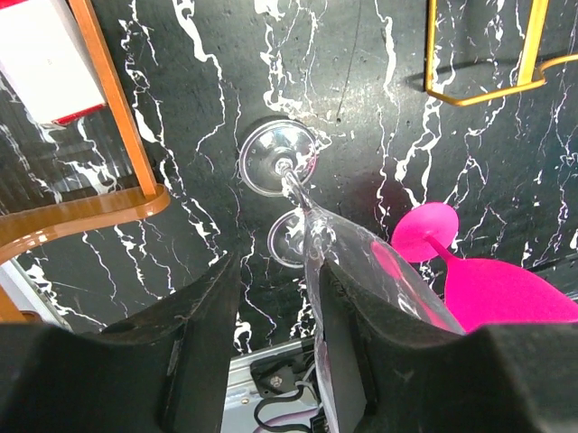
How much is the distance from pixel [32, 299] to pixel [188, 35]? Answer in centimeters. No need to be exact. 28 centimeters
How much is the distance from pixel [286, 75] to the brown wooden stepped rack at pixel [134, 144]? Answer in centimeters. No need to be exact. 12 centimeters
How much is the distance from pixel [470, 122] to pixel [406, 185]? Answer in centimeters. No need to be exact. 8 centimeters
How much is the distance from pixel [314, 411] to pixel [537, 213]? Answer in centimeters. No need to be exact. 33 centimeters
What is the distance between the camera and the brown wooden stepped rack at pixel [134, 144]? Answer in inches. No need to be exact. 10 inches
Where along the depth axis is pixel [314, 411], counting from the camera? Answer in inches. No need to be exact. 15 inches
